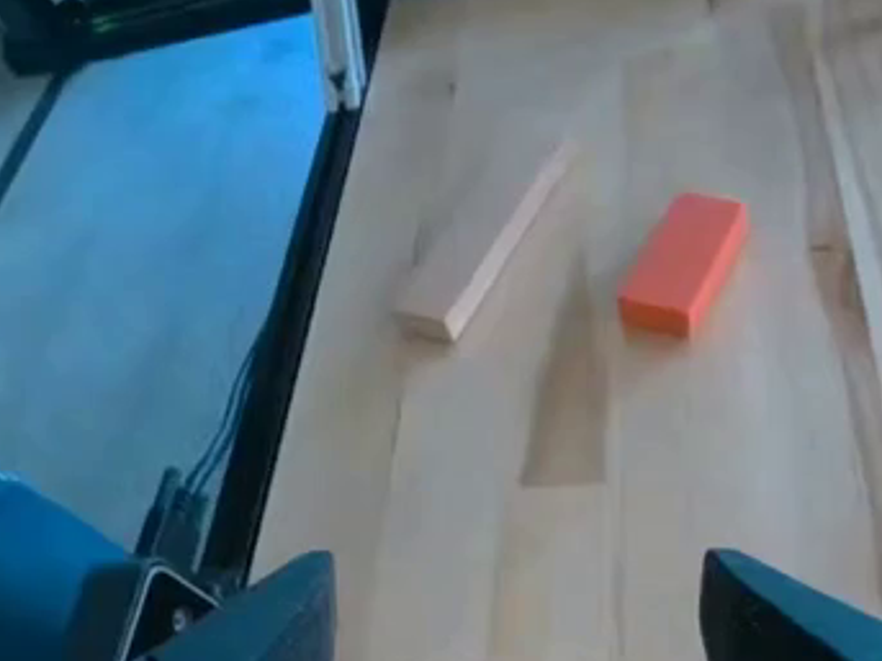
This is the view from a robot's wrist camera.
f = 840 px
### Which side of the image would the red bar seen at (x=682, y=261) move toward on its way to the wood bar seen at (x=484, y=243), the left or the right?
left

### If we drive the gripper forward 5 inches, do the fingertips stop short of the point where they'd be even with the red bar seen at (x=682, y=261)?
Yes

### moving the gripper 8.6 inches forward: do the fingertips end up past the wood bar seen at (x=484, y=243)?
No

